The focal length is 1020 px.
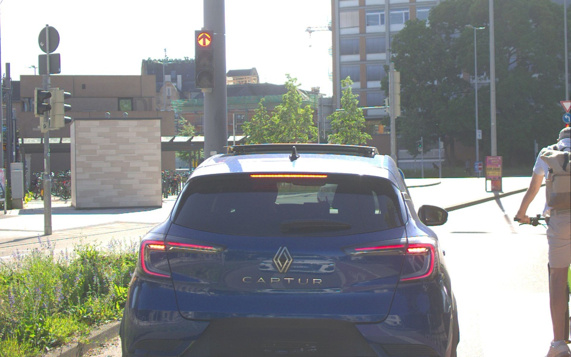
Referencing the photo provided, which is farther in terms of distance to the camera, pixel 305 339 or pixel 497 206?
pixel 497 206

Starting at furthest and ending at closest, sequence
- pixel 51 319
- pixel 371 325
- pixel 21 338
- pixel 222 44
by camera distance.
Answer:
pixel 222 44, pixel 51 319, pixel 21 338, pixel 371 325

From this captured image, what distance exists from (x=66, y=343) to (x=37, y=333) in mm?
237

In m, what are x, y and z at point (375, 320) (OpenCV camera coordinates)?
(0.44, 0.70, 4.92)

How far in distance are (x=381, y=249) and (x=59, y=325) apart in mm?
3555

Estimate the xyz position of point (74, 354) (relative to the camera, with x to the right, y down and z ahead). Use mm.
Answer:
(-1530, 1305, 7469)

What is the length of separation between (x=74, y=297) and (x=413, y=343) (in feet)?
15.7

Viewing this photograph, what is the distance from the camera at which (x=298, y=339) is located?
4983 millimetres

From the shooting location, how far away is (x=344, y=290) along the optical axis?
195 inches

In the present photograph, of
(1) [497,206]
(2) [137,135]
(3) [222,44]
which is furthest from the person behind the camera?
(2) [137,135]

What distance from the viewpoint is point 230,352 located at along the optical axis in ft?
15.7

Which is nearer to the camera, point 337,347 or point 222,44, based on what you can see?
point 337,347

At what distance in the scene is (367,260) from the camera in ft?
16.5

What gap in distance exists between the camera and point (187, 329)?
4.98 metres

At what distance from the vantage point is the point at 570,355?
7319mm

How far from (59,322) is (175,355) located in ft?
10.5

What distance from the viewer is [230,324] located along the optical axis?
4.95m

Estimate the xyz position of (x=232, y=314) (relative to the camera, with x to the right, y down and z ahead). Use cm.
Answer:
(-25, 67, 494)

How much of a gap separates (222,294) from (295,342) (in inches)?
16.7

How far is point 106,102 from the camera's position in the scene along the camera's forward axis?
69635 mm

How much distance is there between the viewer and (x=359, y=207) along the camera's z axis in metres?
5.11

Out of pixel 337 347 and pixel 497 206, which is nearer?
pixel 337 347

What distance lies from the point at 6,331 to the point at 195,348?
3.55m
